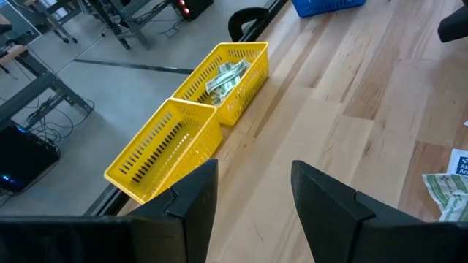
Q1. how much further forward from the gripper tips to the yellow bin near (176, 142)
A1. Roughly 26.5 centimeters

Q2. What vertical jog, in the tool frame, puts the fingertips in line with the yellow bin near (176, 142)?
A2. Down: 9.2 centimeters

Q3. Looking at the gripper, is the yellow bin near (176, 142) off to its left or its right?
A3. Left

